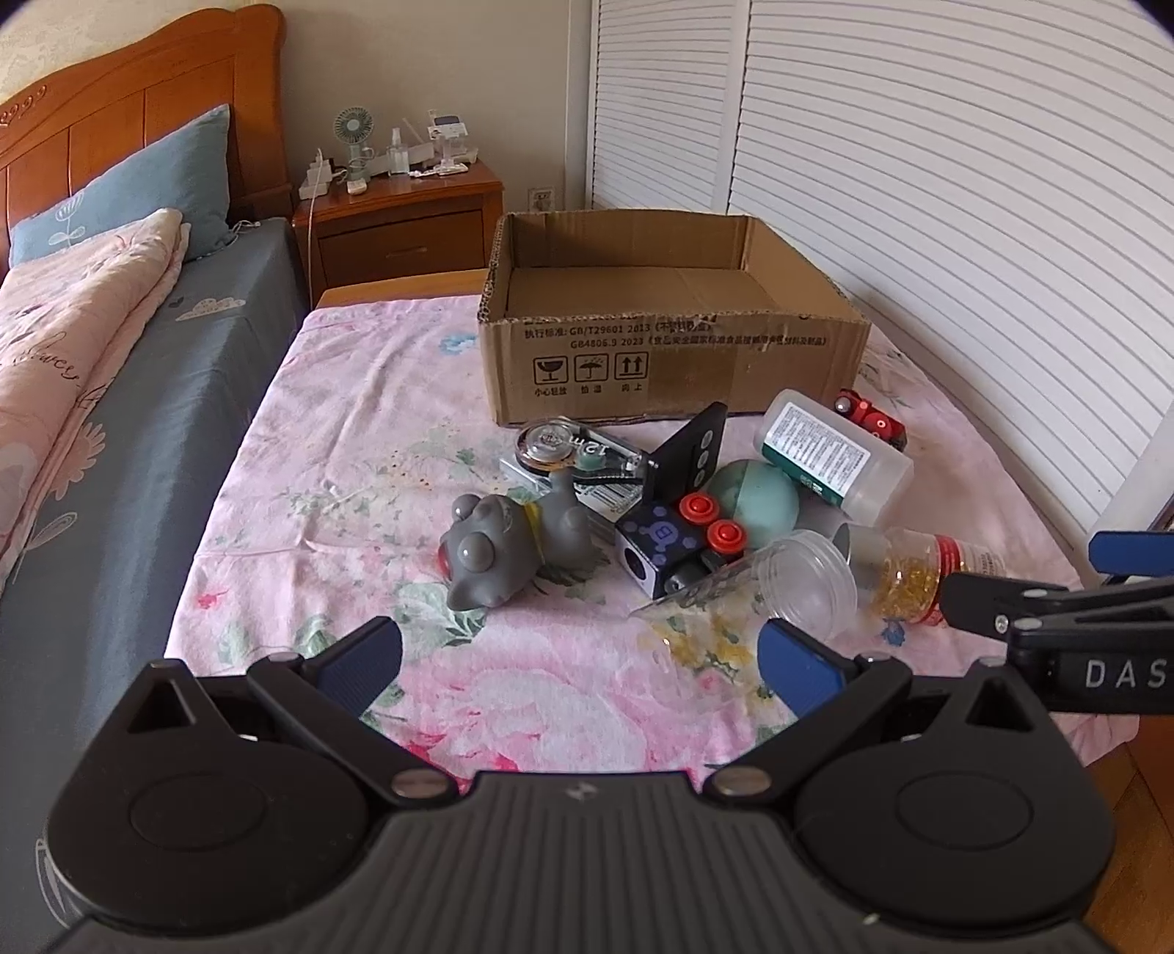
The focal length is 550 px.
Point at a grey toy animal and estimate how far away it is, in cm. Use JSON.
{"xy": [495, 544], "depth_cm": 23.6}
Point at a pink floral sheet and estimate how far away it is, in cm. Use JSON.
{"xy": [373, 425], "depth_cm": 35.2}
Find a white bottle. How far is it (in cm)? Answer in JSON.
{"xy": [858, 472], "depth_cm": 24.8}
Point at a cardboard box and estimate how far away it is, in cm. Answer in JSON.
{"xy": [609, 316], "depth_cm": 29.8}
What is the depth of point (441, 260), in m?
1.147
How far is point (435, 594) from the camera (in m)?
0.258
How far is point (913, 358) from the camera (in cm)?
55.5
